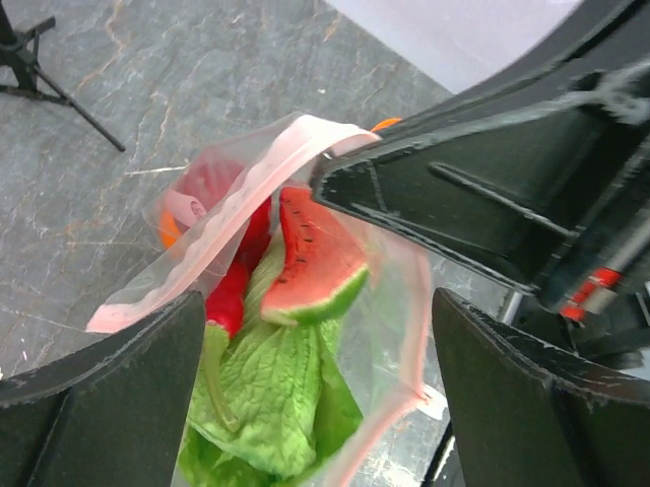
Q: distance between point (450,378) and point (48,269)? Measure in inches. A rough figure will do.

Looks like 15 inches.

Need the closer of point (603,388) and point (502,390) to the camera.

The nearer one is point (603,388).

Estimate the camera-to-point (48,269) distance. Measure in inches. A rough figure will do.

Close to 15 inches.

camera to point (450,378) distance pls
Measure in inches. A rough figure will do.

That's 5 inches.

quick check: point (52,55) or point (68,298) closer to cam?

point (68,298)

